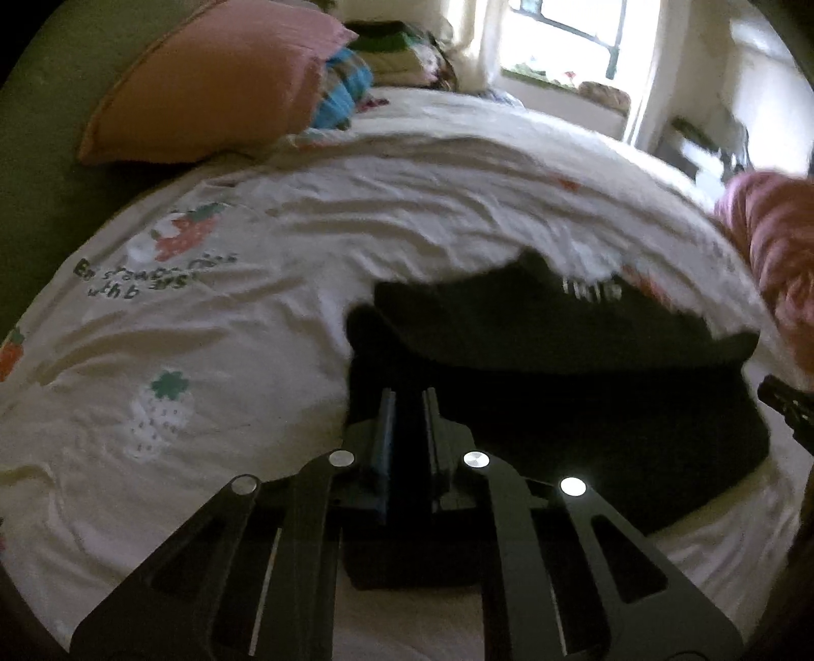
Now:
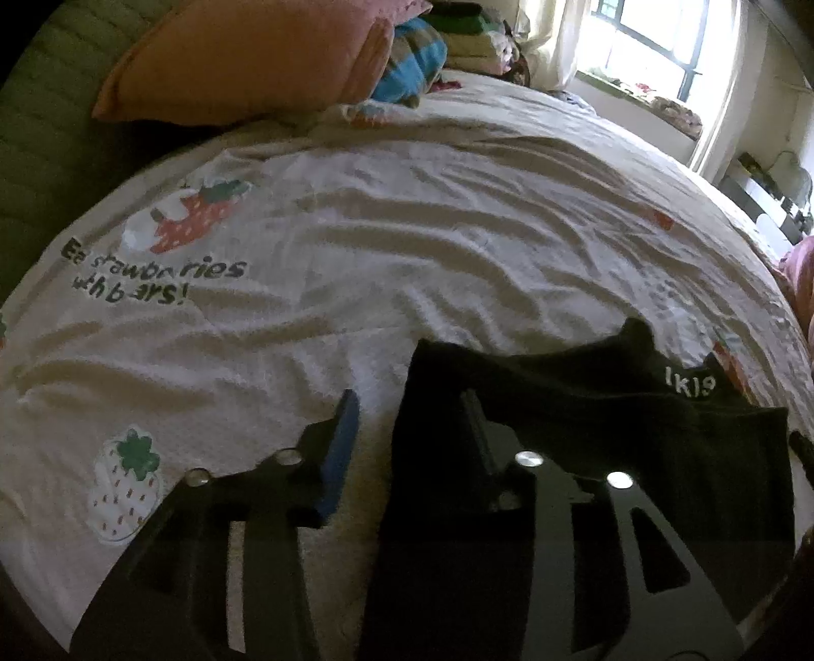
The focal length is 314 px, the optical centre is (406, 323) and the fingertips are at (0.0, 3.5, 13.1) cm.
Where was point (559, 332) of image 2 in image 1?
[465, 266]
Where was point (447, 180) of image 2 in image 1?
[376, 182]
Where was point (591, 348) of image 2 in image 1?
[490, 272]
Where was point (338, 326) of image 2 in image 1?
[309, 279]
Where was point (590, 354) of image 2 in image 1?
[490, 276]
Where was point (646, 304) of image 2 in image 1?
[546, 244]
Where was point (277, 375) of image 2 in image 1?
[270, 312]
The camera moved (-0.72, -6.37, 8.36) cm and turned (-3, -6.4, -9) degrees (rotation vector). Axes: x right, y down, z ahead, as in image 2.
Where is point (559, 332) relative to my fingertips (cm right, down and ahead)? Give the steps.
In image 1: (465, 266)
Lens distortion: small
Corrected for the turn = (465, 266) rotated by (3, 6.4, 9) degrees = (513, 260)
Parallax in y = 260 − 332 = -72 px
Pixels from centre = 260 − 323 = -63 px
Depth = (focal length × move down − pixels from centre × move ahead) ÷ parallax = (314 × (-6.37) − (-63) × 8.36) ÷ (-72) = (-2000.18 − (-526.68)) ÷ (-72) = -1473.5 ÷ (-72) = 20.5 cm
Right of the camera ≈ 11.0 cm
Down from the camera ≈ 0.6 cm
Offset = (right, down, depth) − fingertips = (11.0, 0.6, 20.5) − (0.0, 3.5, 13.1) = (11.0, -2.9, 7.4) cm
Would the fingertips close on that exact spot? no
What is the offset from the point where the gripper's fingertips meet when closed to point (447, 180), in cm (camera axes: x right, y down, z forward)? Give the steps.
In image 1: (376, 182)
Lens distortion: too large to triangulate
Depth ≈ 29.7 cm
Right of the camera ≈ 4.2 cm
Down from the camera ≈ -14.8 cm
Offset = (right, down, depth) − fingertips = (4.2, -14.8, 29.7) − (0.0, 3.5, 13.1) = (4.2, -18.3, 16.6) cm
Would the fingertips close on that exact spot? no
